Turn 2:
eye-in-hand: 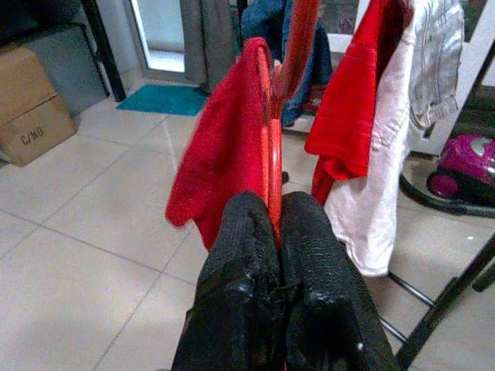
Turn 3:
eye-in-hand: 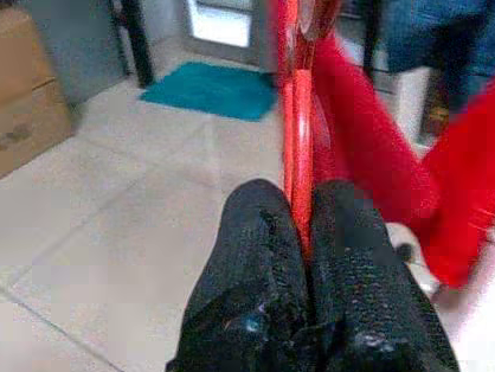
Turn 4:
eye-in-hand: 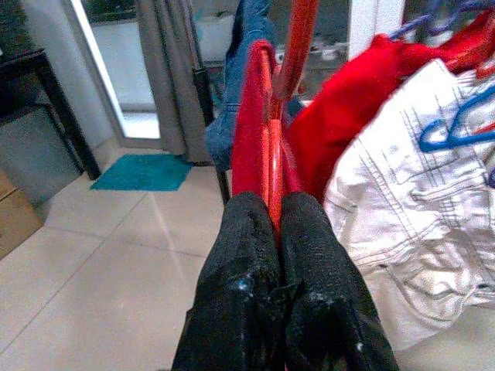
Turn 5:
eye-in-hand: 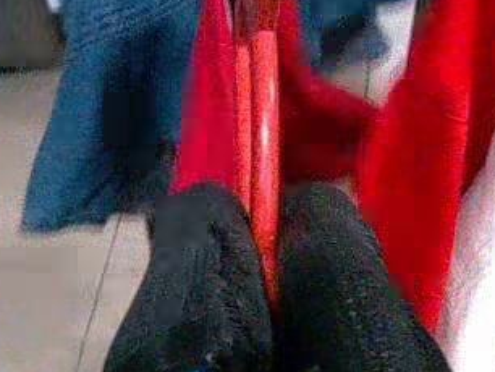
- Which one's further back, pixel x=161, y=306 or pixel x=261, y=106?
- Pixel x=261, y=106.
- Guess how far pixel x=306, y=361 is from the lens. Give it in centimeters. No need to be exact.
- 7 cm.
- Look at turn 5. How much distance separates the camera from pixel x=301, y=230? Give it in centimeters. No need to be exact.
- 8 cm.
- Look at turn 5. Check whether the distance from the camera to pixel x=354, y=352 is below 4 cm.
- No.
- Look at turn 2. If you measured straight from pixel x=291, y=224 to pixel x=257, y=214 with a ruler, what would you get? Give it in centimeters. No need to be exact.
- 1 cm.
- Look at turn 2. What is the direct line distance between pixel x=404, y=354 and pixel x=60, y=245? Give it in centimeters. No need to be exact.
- 107 cm.
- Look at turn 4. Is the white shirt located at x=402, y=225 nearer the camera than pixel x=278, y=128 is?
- No.
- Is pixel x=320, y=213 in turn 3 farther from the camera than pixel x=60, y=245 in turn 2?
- No.
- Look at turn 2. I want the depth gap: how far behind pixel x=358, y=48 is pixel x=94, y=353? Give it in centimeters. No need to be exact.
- 41 cm.
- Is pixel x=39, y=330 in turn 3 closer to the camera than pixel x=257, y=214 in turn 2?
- No.
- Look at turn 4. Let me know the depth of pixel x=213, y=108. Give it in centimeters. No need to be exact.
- 63 cm.
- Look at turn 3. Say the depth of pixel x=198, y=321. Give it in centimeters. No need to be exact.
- 6 cm.
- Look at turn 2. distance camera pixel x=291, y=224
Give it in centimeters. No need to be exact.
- 8 cm.
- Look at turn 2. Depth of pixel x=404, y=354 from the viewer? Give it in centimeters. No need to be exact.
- 73 cm.
